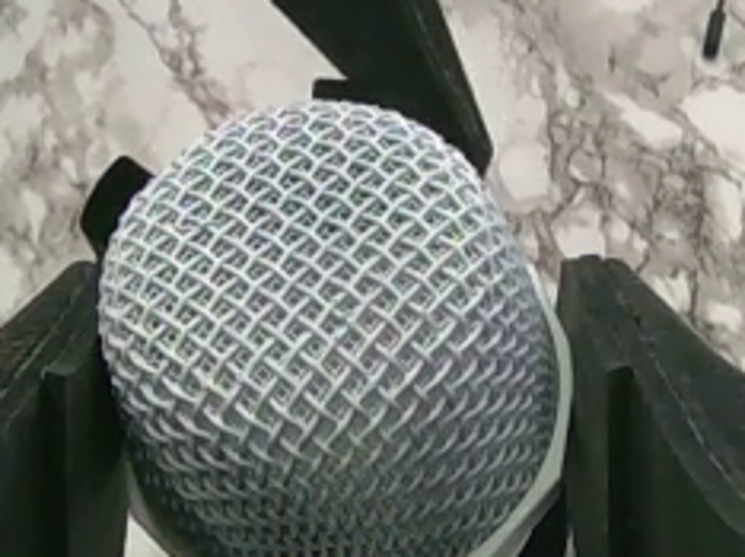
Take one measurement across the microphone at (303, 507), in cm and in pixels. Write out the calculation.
True span ≈ 3.8 cm
Edges: (156, 536), (563, 457)
Span in the image = √((563 - 156)² + (536 - 457)²) = 415 px
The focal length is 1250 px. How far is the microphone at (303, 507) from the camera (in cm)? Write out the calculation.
Depth = focal length × true span / span in the image = 1250 × 3.8 / 415 = 11.4 cm
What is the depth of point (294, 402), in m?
0.10
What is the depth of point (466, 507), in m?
0.11
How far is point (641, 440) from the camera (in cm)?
10.4
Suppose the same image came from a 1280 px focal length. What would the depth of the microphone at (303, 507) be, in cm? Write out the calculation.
Depth = focal length × true span / span in the image = 1280 × 3.8 / 415 = 11.7 cm
